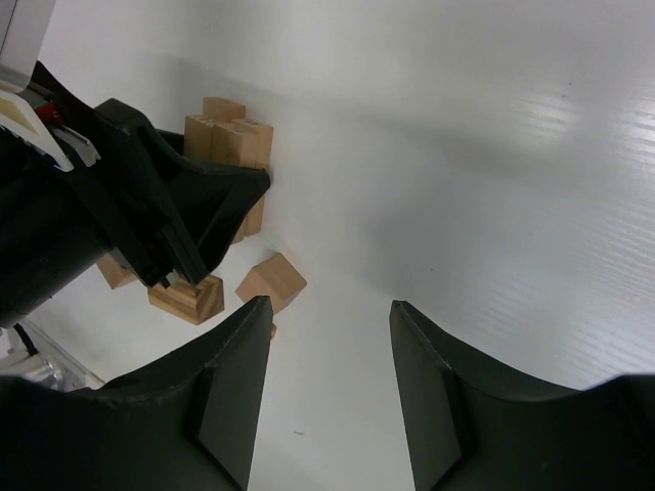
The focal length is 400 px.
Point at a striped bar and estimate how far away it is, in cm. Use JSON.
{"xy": [186, 299], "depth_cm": 31.1}
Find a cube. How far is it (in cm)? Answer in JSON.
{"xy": [272, 281], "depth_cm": 26.5}
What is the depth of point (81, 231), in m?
0.18
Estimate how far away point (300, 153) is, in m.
0.25
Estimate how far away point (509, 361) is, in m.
0.22
